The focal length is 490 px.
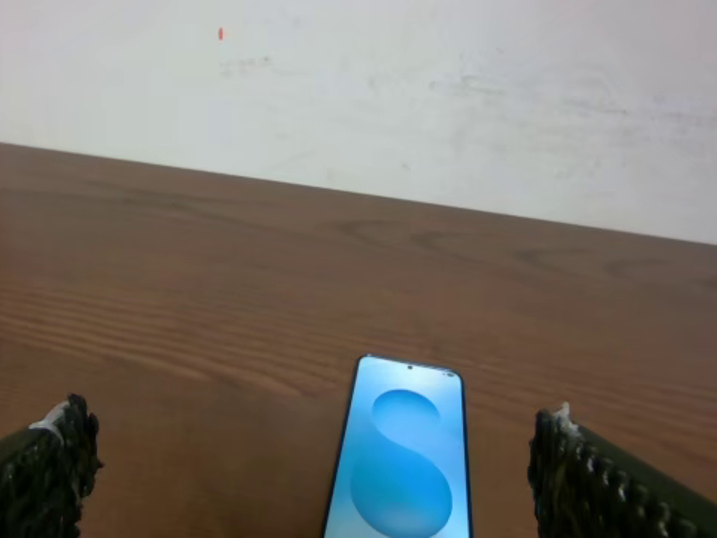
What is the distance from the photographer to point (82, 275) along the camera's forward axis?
0.397m

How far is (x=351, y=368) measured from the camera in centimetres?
35.2

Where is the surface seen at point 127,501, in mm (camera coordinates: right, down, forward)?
(-121, 122, 243)

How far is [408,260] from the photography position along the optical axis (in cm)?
49.4

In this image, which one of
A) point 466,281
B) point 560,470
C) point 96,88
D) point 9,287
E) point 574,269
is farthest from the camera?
point 96,88

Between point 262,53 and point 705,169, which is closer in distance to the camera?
point 262,53

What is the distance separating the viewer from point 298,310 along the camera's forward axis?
400mm

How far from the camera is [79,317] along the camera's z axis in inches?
13.93

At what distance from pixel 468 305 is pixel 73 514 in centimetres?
38.3

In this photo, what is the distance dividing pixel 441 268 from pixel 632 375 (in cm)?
18.4

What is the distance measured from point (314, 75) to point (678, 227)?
1.576 ft

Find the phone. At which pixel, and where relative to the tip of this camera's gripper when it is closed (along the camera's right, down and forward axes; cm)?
(402, 467), offset (3.3, 7.9, 18.4)

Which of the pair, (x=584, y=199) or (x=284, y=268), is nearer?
(x=284, y=268)

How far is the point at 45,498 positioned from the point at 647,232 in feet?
2.270

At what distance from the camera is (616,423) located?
343 millimetres

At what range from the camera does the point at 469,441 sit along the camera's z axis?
31.2 cm

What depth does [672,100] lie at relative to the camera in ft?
1.807

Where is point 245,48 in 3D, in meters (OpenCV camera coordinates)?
(-0.128, -0.249, 0.538)
